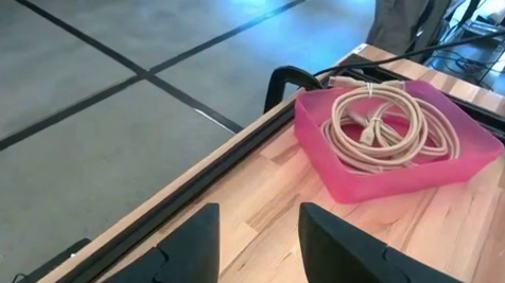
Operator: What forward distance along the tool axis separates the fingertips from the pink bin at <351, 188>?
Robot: 31.6 cm
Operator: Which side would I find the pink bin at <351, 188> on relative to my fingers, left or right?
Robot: right
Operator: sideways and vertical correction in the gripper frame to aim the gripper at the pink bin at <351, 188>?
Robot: right 14.8 cm and down 13.1 cm
